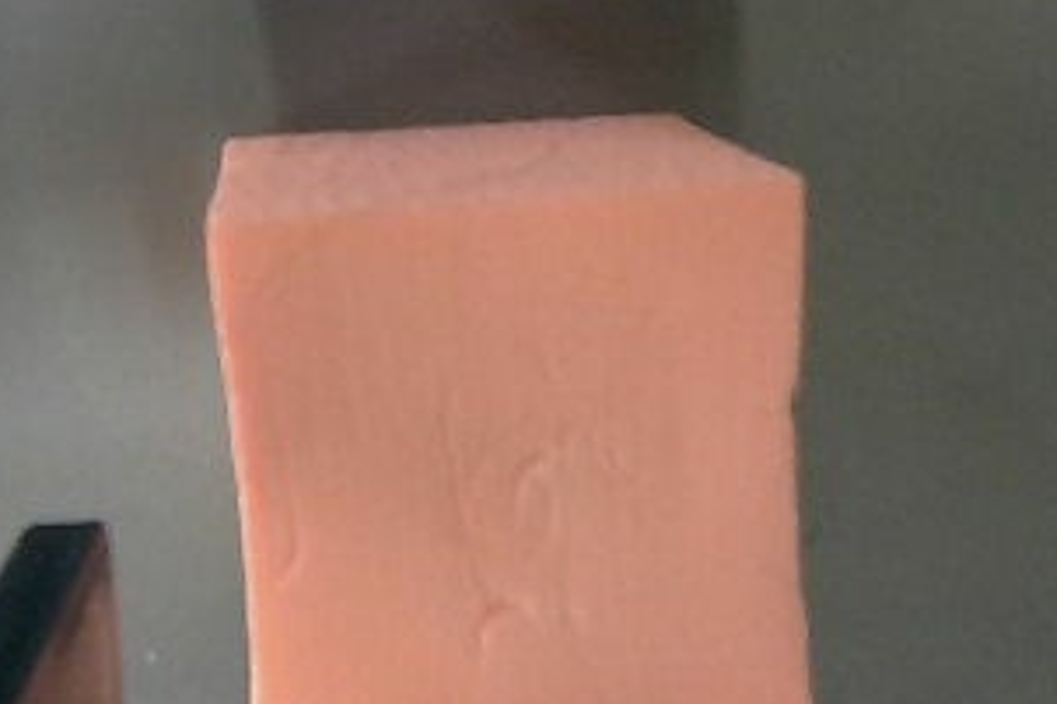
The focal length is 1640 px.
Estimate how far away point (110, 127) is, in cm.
21.0
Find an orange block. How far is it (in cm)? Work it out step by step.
Position in the image: (509, 344)
Opposite edges: (239, 476), (791, 444)
Span in pixels = √((791 - 239)² + (476 - 444)²) = 553 px
Real span ≈ 5.4 cm
Depth = focal length × real span / span in pixels = 1640 × 5.4 / 553 = 16.0 cm
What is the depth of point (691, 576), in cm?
16.4
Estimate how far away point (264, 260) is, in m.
0.154
